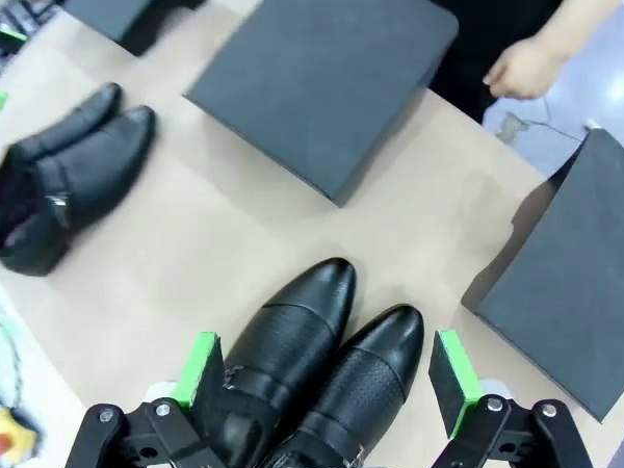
How far from the camera would you say the point at [516, 271] is?
=> 0.313 meters
What is the true 3D distance from the point at [283, 159] to the point at [110, 200]?
=> 0.223 meters
Now determine: the point at [110, 200] or the point at [385, 326], which is farther from the camera?
=> the point at [110, 200]
does the point at [34, 315] sit further than 0.3 meters away from the lens
=> yes
The point at [169, 435] is how far from the point at [385, 326]?
=> 0.280 meters
Compare the depth of the point at [169, 435] and the point at [283, 159]. Which is farther?
=> the point at [283, 159]
I want to know how far the point at [301, 76] is from the camera.
=> 0.368 meters
Find the distance between the point at [34, 315] and the point at [516, 271].
=> 0.569 meters
